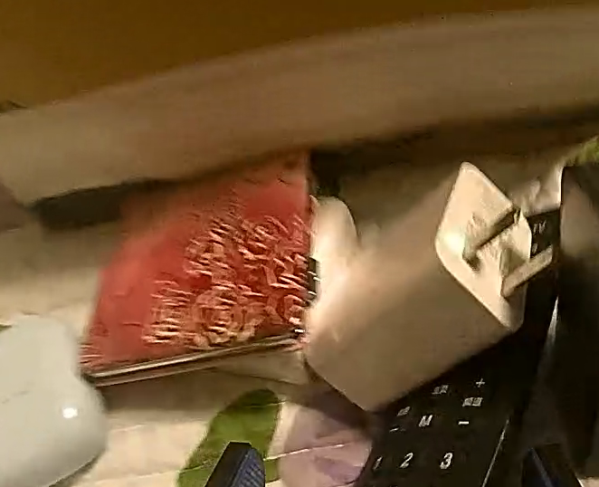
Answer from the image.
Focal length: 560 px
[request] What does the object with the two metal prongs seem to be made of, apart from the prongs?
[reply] Its body seems to be made of smooth, hard plastic.
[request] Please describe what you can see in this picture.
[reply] A white plug adapter rests by a black remote control, next to a red item with a raised-looking gold pattern and a smooth pale object, all on a light surface with green and purple patches.
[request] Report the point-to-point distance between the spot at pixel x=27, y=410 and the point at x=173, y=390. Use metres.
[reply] about 0.045 metres
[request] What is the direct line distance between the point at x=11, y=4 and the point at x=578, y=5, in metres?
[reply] about 0.156 metres
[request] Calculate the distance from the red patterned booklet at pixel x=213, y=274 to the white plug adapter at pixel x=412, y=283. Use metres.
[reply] about 0.059 metres
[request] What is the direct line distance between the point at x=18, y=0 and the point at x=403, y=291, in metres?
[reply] about 0.118 metres
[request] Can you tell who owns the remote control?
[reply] No, I can't tell who owns the remote control from a photo.
